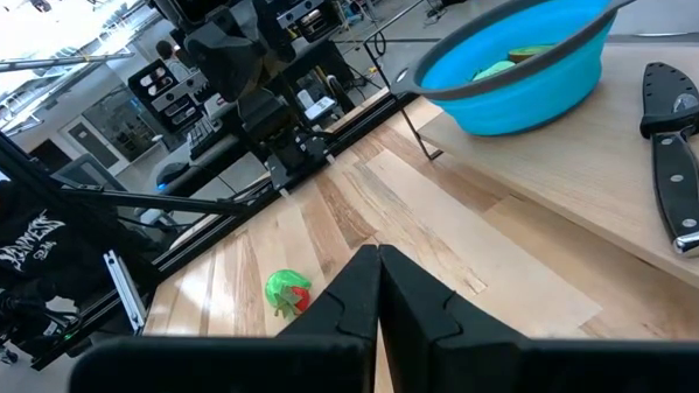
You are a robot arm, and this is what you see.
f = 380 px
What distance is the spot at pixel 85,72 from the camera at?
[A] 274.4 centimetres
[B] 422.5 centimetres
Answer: B
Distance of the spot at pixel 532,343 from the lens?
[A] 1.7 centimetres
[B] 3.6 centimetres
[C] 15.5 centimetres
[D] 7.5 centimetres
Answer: B
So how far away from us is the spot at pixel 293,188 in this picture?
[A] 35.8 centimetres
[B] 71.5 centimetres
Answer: B
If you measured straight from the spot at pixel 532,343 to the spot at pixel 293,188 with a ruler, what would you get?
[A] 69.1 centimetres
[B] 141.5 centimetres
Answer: A
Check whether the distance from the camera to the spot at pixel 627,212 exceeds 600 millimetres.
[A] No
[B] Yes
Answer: A
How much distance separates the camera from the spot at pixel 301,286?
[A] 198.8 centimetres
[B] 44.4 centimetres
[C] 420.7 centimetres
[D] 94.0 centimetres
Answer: B
